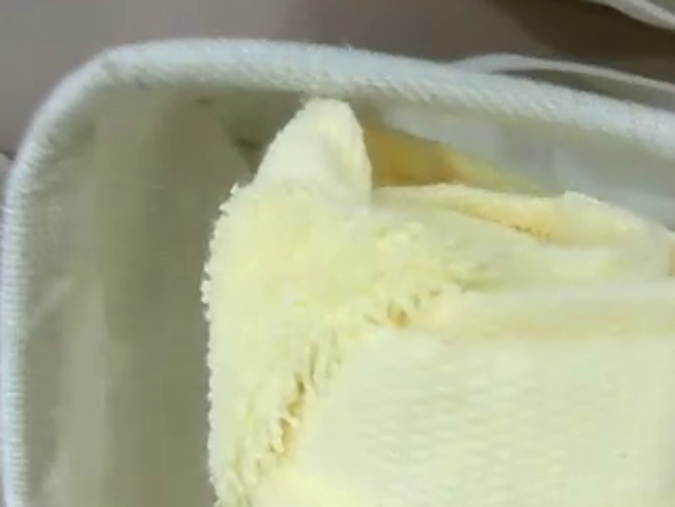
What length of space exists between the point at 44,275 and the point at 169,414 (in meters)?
0.073

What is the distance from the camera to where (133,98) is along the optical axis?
0.419 feet

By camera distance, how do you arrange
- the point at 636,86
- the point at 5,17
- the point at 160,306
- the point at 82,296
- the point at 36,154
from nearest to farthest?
the point at 36,154 < the point at 82,296 < the point at 160,306 < the point at 636,86 < the point at 5,17

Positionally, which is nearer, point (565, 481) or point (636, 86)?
point (565, 481)

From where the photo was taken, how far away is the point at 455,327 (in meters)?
0.078

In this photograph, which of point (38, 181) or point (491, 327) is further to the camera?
point (38, 181)

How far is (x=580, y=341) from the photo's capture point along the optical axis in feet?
0.258

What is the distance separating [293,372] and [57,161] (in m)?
0.065

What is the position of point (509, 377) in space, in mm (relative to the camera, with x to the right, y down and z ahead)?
(18, 13, 78)

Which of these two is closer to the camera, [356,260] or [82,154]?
[356,260]

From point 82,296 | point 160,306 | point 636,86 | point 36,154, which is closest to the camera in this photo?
point 36,154

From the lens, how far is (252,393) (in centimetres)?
8.8

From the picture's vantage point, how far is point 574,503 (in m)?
0.080

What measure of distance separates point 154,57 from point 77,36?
0.455 feet

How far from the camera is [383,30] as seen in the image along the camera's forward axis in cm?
22.1

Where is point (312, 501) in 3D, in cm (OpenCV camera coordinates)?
(-0.3, 2.9, 8.5)

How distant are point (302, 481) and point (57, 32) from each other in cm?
20.3

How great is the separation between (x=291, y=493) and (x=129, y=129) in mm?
83

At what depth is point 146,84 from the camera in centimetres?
12.1

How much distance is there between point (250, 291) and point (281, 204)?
0.011m

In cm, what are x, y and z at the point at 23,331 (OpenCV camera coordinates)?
(-5.6, 1.3, 12.5)

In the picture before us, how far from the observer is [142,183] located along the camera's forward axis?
0.521ft

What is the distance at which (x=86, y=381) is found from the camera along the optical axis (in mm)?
150
